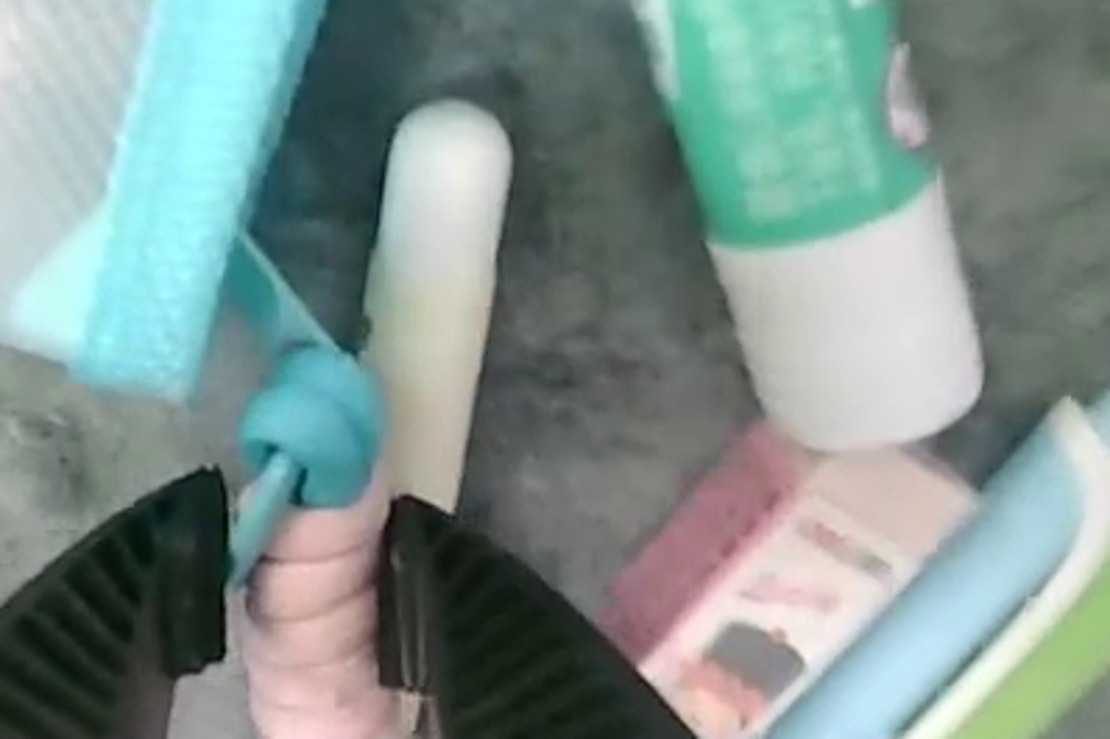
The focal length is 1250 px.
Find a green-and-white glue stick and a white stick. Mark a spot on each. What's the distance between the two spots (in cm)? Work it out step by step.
Green-and-white glue stick: at (762, 26), depth ≈ 10.1 cm
White stick: at (439, 277), depth ≈ 11.6 cm
Difference in the image plane ≈ 3.2 cm
Depth difference = 11.6 - 10.1 = 1.5 cm
Straight-line distance = sqrt(difference in the image plane^2 + depth difference^2) = sqrt(3.2^2 + 1.5^2) = 3.5 cm
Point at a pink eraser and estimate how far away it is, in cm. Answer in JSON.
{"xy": [776, 595], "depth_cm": 12.3}
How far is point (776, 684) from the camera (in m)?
0.13
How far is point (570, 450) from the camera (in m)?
0.13
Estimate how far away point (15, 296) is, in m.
0.13
